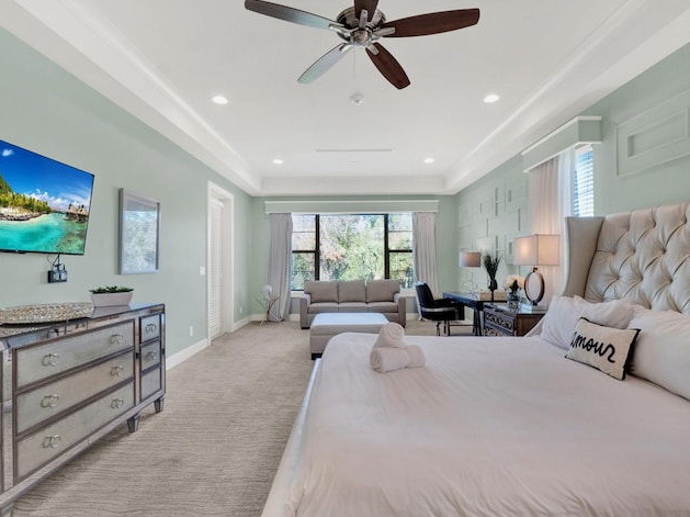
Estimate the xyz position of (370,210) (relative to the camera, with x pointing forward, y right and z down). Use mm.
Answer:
(6970, 513, -983)

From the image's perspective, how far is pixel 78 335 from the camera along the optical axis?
1.88 metres

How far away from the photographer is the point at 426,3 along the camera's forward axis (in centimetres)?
219

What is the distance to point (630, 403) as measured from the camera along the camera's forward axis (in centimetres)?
129

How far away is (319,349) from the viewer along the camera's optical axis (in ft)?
13.7

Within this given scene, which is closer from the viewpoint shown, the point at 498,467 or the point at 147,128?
the point at 498,467

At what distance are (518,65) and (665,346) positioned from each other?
236 centimetres

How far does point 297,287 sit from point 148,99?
4.72 m

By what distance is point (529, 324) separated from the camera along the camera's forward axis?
2.93 meters

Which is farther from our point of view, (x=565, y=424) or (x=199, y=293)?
(x=199, y=293)

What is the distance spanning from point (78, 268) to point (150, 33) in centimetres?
177

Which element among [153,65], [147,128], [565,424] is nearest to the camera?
[565,424]

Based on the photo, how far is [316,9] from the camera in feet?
7.34

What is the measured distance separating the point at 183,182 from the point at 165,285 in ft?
4.21

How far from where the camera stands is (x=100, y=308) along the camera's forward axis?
2298 mm

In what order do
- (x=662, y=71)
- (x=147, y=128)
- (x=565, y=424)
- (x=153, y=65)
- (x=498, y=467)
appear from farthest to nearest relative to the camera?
(x=147, y=128) > (x=153, y=65) > (x=662, y=71) > (x=565, y=424) > (x=498, y=467)

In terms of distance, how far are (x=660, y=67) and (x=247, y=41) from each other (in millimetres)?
2853

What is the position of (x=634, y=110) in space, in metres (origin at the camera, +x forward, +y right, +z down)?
(2.49, 2.11, -1.08)

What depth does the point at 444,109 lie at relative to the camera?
3636 mm

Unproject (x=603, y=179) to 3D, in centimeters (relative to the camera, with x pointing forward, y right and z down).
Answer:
(280, 212, -65)

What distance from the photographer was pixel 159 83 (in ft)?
9.92

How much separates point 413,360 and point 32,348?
1820mm
